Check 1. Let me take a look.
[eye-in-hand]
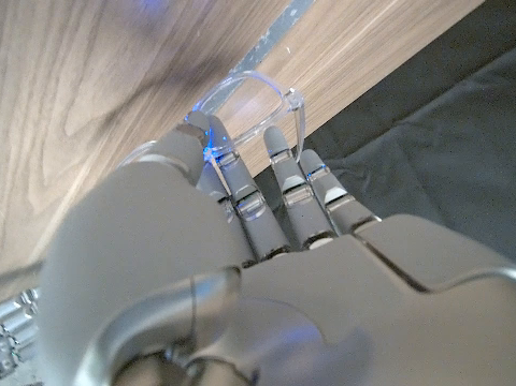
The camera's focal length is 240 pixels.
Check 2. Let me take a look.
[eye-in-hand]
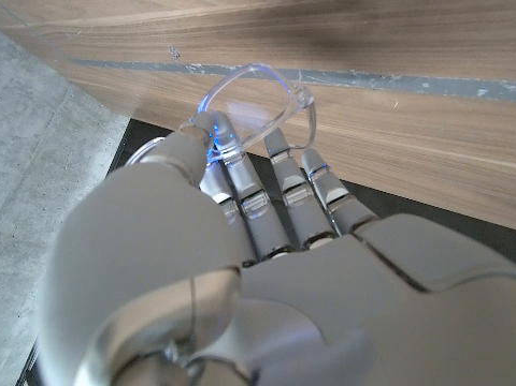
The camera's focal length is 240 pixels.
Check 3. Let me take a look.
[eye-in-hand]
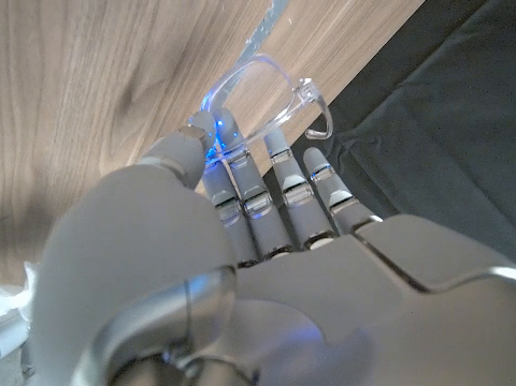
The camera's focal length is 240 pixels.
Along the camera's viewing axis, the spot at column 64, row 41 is 6.6 inches out.
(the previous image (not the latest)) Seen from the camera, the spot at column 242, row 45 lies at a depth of 10.3 inches.
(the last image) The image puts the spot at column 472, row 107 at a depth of 14.0 inches.
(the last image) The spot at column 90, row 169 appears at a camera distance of 10.6 inches.
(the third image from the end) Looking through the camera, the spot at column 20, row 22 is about 4.2 inches away.
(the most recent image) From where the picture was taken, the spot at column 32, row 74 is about 6.8 inches away.
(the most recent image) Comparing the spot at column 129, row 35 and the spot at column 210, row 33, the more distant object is the spot at column 210, row 33.
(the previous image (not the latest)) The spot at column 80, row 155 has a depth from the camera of 31.1 inches.
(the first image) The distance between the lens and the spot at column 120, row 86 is 6.4 inches.
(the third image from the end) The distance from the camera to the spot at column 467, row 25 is 13.0 inches.
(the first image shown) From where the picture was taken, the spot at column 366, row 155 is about 15.3 inches away.
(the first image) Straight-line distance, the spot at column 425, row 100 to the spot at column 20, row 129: 17.6 inches.
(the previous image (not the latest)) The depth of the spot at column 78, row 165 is 31.4 inches.
